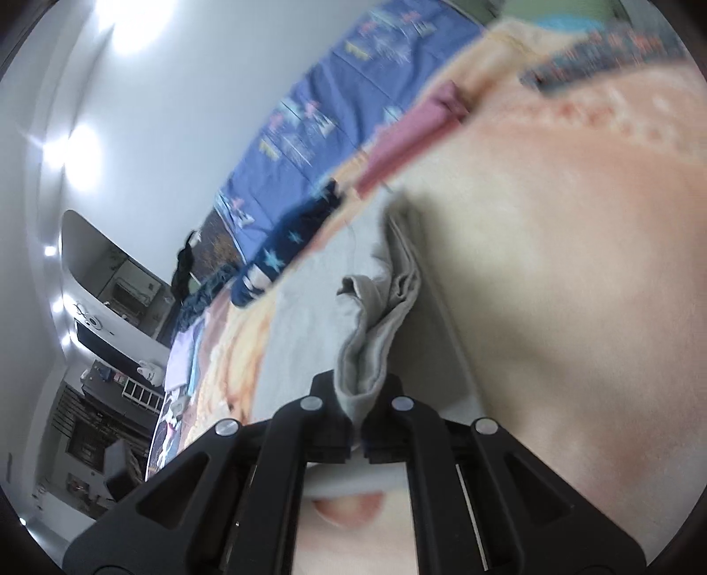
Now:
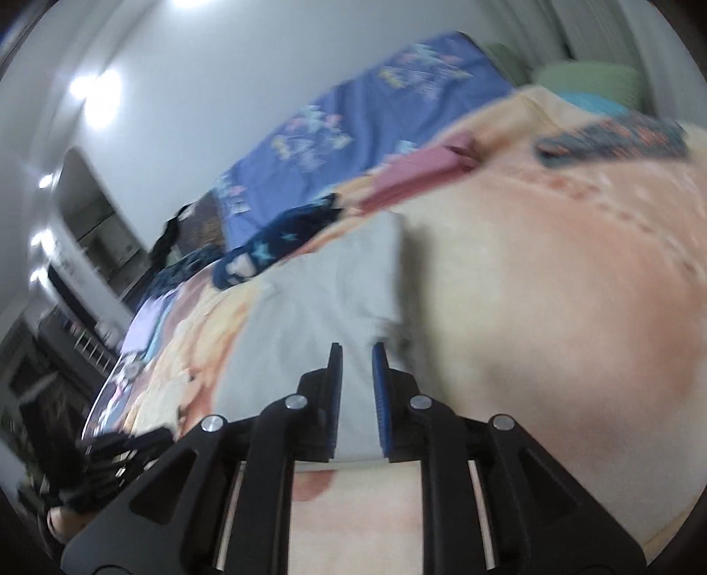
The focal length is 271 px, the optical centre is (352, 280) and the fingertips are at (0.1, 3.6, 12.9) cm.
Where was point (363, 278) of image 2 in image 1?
[373, 269]
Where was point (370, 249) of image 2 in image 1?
[376, 232]
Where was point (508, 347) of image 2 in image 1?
[559, 324]
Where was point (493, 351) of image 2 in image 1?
[541, 331]
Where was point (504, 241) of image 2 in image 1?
[524, 192]
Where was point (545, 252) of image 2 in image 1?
[579, 194]
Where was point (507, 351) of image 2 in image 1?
[558, 329]
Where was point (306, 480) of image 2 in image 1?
[356, 504]
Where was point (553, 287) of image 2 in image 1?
[598, 239]
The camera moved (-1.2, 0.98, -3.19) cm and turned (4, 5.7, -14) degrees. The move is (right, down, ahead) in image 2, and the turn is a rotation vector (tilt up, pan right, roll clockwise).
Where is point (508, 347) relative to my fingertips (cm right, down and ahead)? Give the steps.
Match in image 1: (559, 324)
Lens distortion: too large to triangulate
Depth: about 13.7 cm
Right of the camera: about 9.2 cm
Down from the camera: about 4.0 cm
Offset = (right, down, depth) - fingertips = (9.2, 4.0, 13.7) - (0.1, 3.6, 12.9) = (9.1, 0.4, 0.8) cm
Between the fingers? no
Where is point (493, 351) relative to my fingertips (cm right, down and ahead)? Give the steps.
Match in image 1: (541, 331)
Lens distortion: too large to triangulate
Depth: about 14.3 cm
Right of the camera: about 8.4 cm
Down from the camera: about 4.3 cm
Offset = (right, down, depth) - fingertips = (8.4, 4.3, 14.3) - (0.1, 3.6, 12.9) = (8.3, 0.7, 1.4) cm
Between the fingers? no
